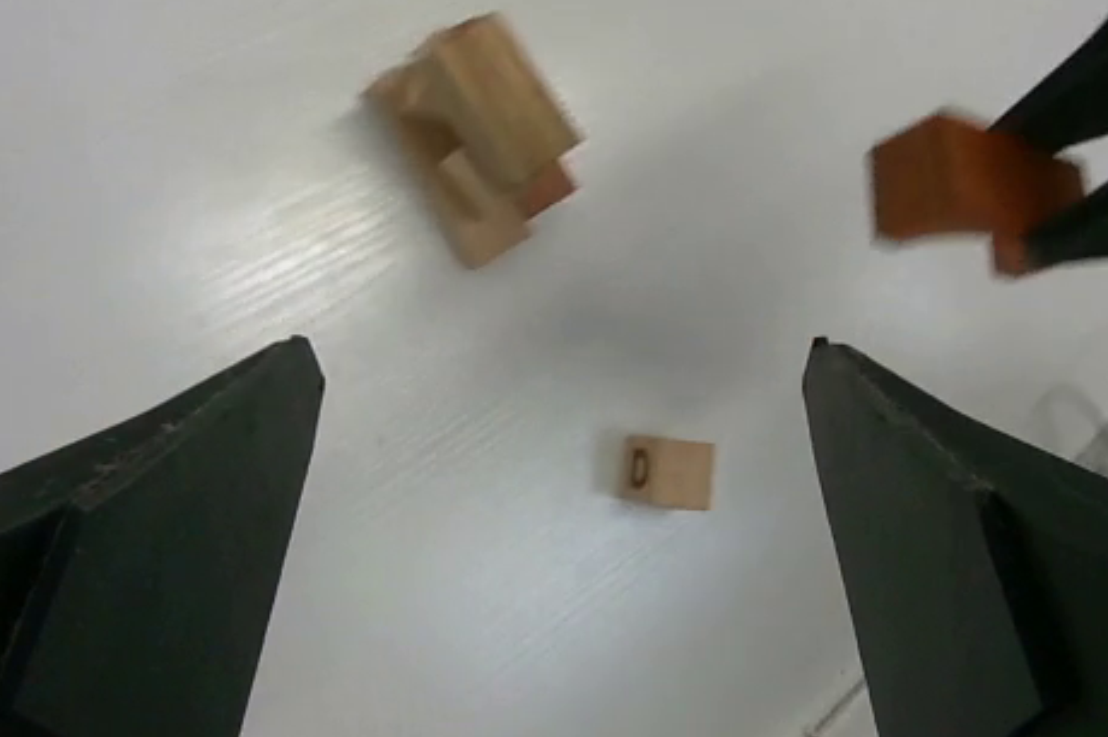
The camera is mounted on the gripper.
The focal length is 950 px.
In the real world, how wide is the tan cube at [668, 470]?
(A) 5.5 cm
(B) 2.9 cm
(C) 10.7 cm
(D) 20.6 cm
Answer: B
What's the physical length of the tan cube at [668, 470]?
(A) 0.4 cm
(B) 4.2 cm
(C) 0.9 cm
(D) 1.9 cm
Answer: B
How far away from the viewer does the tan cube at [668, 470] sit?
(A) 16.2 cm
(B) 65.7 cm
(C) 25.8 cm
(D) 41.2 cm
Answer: D
